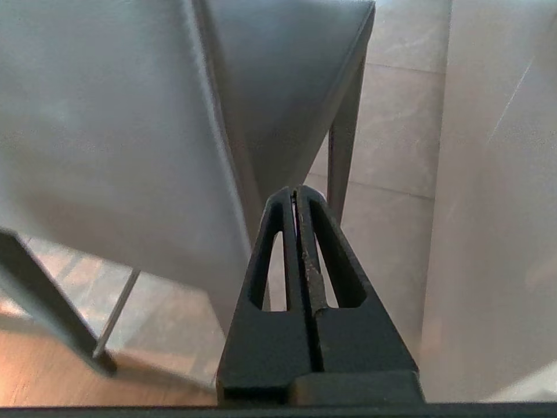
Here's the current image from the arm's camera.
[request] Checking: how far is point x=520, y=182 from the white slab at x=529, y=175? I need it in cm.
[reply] Roughly 2.0cm.
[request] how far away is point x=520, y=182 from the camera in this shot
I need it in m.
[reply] Roughly 0.384m.
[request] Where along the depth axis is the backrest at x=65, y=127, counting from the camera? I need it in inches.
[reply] Roughly 6.3in.
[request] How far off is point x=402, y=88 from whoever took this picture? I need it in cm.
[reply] Roughly 127.2cm.
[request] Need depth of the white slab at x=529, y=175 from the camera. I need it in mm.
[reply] Roughly 365mm.
